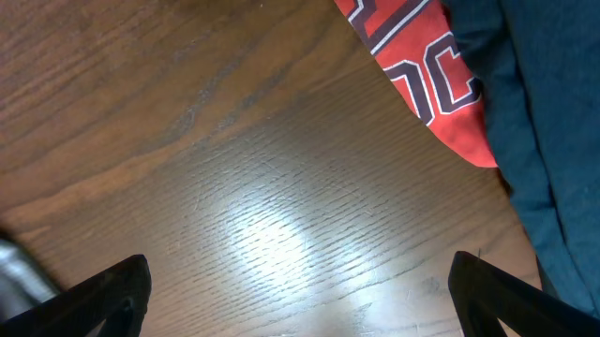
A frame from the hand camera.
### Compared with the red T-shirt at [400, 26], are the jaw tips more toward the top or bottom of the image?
Bottom.

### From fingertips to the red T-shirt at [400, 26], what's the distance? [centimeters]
15.7 centimeters.

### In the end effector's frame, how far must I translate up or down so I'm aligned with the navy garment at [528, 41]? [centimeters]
Up 6.6 centimeters.

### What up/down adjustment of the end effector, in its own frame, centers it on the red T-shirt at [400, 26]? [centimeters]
Up 7.3 centimeters.

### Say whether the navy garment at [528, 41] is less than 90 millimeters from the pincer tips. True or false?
False.

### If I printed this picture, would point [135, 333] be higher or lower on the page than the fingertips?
Lower.

